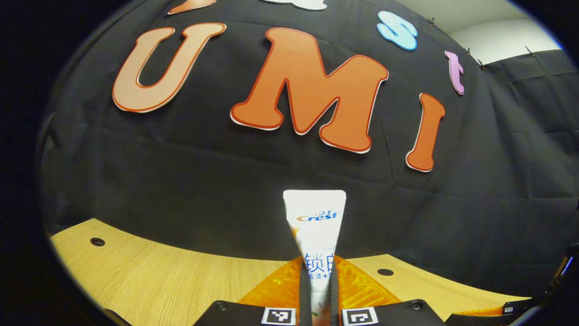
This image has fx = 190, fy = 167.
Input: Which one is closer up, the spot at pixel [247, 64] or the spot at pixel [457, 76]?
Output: spot at pixel [247, 64]
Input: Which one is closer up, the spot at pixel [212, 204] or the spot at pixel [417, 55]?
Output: spot at pixel [212, 204]
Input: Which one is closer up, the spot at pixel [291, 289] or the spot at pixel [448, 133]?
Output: spot at pixel [291, 289]
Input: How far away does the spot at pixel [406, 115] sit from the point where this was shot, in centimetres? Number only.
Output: 52.0
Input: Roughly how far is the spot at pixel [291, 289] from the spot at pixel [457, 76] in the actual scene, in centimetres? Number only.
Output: 111.7
